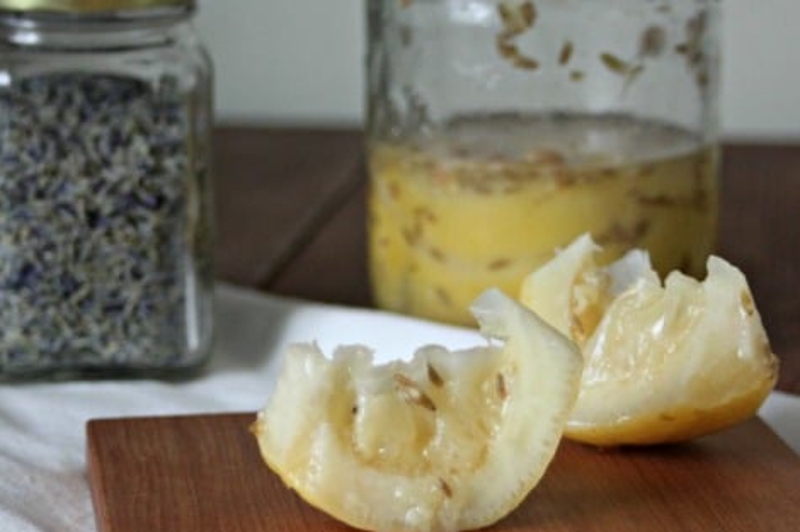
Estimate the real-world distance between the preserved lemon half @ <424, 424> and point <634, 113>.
0.206 m
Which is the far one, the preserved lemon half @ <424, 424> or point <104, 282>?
point <104, 282>
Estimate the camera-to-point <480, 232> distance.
0.763 m
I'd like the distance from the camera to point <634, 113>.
0.796 m
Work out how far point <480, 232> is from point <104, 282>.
0.094 m
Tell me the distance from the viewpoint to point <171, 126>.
0.732 m
